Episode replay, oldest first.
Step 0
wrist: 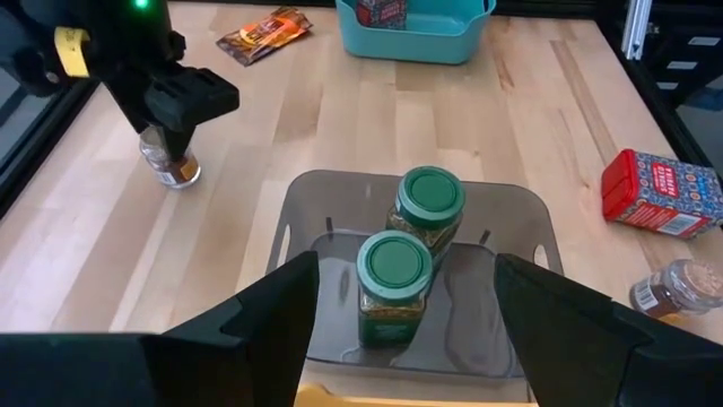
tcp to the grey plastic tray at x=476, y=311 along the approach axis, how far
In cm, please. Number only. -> 16.6
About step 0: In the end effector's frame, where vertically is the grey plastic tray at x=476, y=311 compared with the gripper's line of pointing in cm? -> 13.4 down
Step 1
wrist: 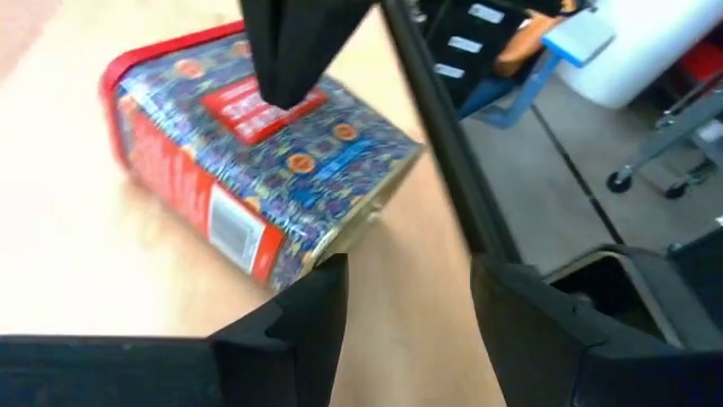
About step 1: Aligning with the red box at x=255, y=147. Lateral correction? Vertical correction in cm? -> 4.0 left, then 3.7 up
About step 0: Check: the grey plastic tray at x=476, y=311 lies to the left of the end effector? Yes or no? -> No.
